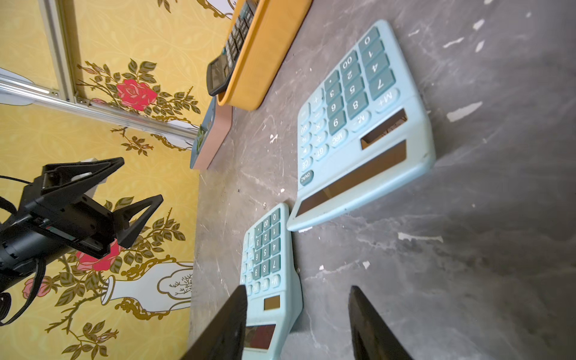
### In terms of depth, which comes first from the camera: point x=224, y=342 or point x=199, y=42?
point x=224, y=342

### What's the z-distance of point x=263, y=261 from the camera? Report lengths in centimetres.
~22.0 cm

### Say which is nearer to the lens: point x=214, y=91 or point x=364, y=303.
point x=364, y=303

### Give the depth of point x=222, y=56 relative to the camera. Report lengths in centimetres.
~39.3 cm

